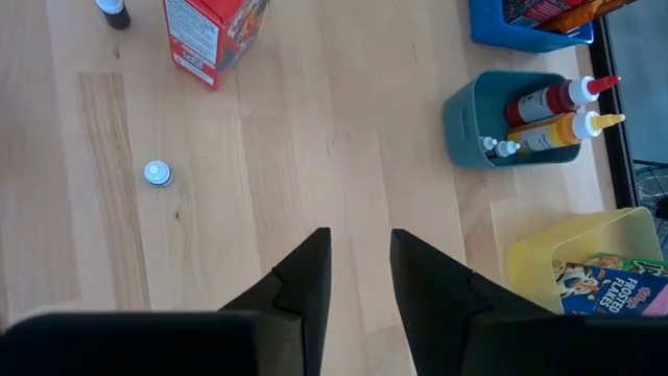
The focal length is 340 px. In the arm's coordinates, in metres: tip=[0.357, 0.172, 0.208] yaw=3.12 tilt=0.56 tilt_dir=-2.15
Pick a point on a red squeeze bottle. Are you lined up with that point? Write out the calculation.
Red squeeze bottle: pixel (557, 99)
Going straight down, the gripper lands at: (268, 230)
Gap right in the picture ≈ 0.300 m
Gap up in the picture ≈ 0.143 m
Picture right, in the arm's axes = (cos(yaw), sin(yaw)) = (cos(3.12), sin(3.12)) = (-1.000, 0.022)
Picture up, in the arm's axes = (-sin(yaw), cos(yaw)) = (-0.022, -1.000)
Move = gap right × picture right + gap up × picture up = 0.300 × (-1.000, 0.022) + 0.143 × (-0.022, -1.000) = (-0.303, -0.136) m
Target = tip + move = (0.357, 0.172) + (-0.303, -0.136) = (0.054, 0.036) m
Length of the move = √((-0.303)² + (-0.136)²) = 0.332 m
Lined up (within 0.02 m)? 0.332 ≥ 0.02, so no
